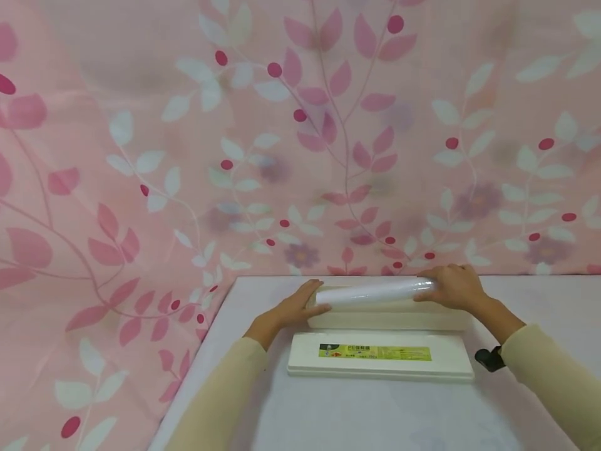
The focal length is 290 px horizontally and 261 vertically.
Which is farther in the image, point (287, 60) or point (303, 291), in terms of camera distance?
point (303, 291)

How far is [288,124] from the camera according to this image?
0.549m

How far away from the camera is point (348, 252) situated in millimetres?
734

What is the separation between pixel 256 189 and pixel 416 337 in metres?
0.479

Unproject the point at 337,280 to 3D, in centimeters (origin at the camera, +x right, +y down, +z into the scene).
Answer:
(8.9, 14.8, 70.2)

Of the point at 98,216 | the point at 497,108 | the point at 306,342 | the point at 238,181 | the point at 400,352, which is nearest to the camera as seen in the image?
the point at 98,216

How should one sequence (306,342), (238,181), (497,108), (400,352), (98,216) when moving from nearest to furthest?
(98,216)
(497,108)
(400,352)
(306,342)
(238,181)

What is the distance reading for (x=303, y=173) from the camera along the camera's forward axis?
2.027 feet

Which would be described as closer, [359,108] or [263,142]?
[359,108]

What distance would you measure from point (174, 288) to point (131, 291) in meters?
0.116

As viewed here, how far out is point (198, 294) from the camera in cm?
67.7

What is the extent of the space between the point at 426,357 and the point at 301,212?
0.415 metres

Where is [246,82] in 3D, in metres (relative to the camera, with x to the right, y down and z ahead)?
(-0.093, -0.273, 0.513)

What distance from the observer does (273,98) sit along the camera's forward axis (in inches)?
20.55

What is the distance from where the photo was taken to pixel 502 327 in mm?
420

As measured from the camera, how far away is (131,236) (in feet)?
1.536

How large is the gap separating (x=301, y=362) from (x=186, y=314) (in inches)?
10.71

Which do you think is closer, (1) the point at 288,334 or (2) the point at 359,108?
(2) the point at 359,108

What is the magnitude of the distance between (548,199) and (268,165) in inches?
22.86

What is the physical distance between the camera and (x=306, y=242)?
73.9 cm

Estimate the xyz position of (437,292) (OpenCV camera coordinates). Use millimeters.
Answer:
(251, 136, 516)

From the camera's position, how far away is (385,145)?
21.52 inches

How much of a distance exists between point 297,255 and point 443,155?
0.437 meters
